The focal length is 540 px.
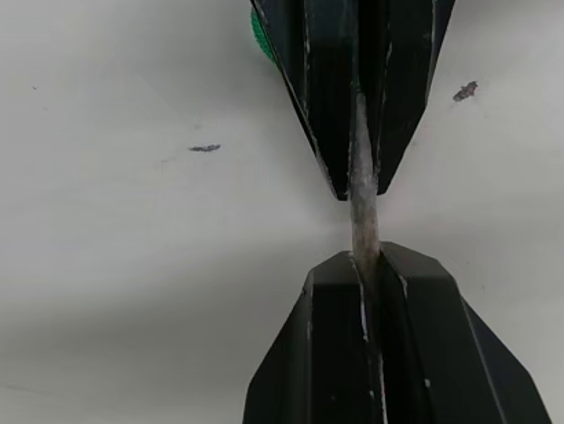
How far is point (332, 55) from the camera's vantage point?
8.0 cm

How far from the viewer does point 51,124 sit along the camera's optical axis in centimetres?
11.2

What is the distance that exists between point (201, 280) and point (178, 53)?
0.05 metres

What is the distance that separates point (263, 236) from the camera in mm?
109

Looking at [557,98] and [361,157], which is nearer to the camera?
[361,157]

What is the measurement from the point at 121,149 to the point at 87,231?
18 mm

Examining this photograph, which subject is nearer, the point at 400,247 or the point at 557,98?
the point at 400,247

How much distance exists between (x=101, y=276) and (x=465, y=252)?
74 millimetres

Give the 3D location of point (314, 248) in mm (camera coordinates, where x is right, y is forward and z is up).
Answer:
(7, 108, -7)

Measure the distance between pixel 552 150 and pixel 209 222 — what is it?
79 mm

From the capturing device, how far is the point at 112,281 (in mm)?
106

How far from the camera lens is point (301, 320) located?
72mm

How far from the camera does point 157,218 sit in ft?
0.36

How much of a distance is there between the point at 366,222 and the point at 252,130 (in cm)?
3.4

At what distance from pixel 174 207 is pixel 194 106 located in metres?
0.02

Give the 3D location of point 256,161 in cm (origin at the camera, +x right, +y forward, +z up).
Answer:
(-0.5, 11.3, 1.0)

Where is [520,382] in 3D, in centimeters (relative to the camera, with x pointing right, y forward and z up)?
(3.0, 6.4, -2.1)

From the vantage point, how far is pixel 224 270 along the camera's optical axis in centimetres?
10.7

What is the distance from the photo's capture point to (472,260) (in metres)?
0.11

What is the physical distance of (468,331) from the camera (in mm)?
67
